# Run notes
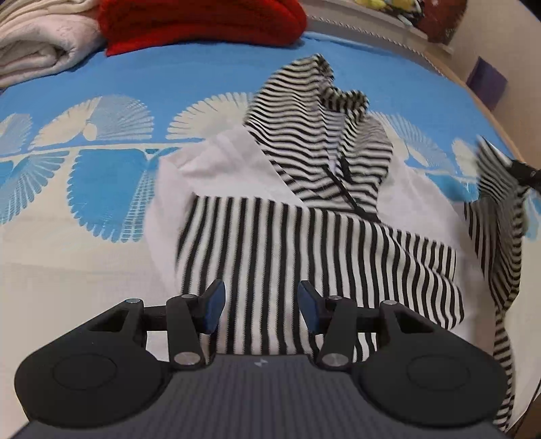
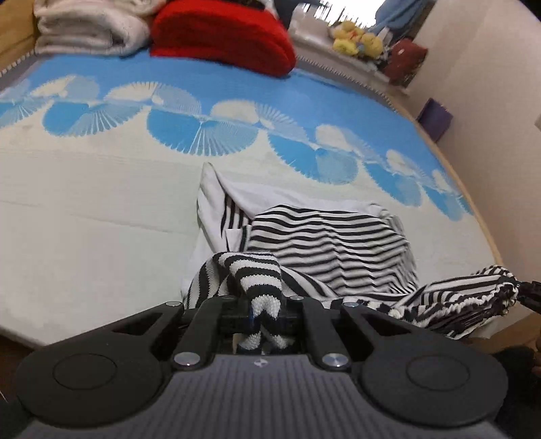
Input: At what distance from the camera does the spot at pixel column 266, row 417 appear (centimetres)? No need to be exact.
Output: 4 cm
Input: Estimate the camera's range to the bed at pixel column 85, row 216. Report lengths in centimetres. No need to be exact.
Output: 31 cm
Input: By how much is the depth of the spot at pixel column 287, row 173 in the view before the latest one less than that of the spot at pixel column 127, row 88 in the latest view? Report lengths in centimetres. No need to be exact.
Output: 18 cm
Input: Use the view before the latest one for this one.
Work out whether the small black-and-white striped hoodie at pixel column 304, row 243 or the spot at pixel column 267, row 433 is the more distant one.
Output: the small black-and-white striped hoodie at pixel column 304, row 243
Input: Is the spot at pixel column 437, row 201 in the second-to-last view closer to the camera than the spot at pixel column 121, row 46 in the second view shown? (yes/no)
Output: yes
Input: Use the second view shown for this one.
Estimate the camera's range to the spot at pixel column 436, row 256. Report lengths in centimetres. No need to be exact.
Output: 59 cm
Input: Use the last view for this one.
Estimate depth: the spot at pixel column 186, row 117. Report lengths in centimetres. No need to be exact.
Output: 53 cm
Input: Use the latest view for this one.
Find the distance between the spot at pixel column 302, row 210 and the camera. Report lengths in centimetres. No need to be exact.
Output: 46 cm
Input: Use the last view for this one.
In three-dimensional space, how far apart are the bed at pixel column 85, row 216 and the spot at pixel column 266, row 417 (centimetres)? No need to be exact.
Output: 38 cm
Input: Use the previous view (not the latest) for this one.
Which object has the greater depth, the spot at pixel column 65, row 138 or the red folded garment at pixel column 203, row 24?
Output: the red folded garment at pixel column 203, row 24
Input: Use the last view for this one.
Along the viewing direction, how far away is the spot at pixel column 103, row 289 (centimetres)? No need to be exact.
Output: 27 cm
